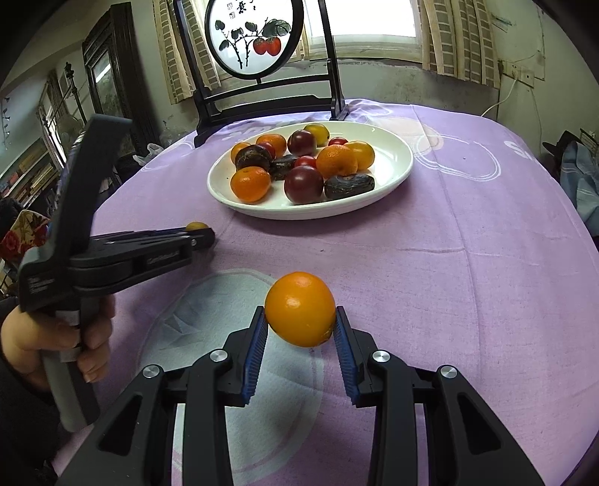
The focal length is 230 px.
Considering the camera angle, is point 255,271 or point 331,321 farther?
point 255,271

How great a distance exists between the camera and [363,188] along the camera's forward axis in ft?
0.64

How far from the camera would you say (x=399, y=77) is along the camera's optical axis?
28.07 inches

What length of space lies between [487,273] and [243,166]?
26.7 cm

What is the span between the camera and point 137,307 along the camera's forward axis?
0.18 meters

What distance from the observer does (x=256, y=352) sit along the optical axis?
8.8 centimetres

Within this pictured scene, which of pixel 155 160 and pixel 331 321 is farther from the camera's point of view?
pixel 155 160

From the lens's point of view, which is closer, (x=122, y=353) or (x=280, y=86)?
(x=122, y=353)

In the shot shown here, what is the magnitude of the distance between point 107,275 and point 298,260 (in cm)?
14.4

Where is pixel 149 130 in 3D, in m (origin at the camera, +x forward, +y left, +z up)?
(1.172, 1.050, 0.863)

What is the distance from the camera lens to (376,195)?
0.19 meters

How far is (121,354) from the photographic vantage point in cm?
14.9

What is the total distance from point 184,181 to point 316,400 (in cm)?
37.2

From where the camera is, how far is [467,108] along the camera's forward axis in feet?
2.20

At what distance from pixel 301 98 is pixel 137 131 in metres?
1.36

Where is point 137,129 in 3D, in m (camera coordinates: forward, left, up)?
(1.075, 1.084, 0.830)

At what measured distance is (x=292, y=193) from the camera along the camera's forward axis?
8.30 inches

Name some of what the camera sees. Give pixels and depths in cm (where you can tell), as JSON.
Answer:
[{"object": "plate", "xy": [389, 175]}, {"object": "round painted screen", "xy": [254, 33]}, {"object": "orange fruit", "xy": [300, 308], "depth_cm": 10.5}]
